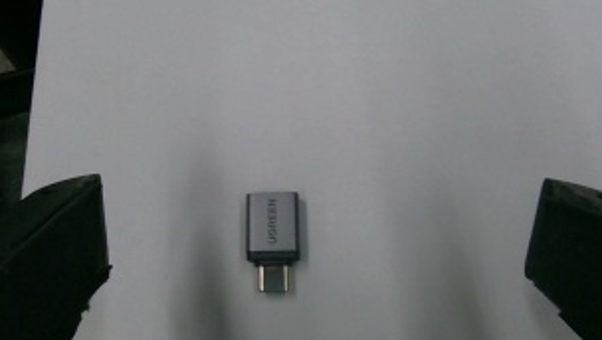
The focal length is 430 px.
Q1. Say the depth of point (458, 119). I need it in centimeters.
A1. About 13 cm

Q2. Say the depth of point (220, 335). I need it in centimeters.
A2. About 11 cm

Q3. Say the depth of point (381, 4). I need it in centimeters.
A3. About 14 cm

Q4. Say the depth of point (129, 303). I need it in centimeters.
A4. About 12 cm

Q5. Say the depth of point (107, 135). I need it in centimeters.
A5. About 13 cm

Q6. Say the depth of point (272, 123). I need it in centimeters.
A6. About 13 cm

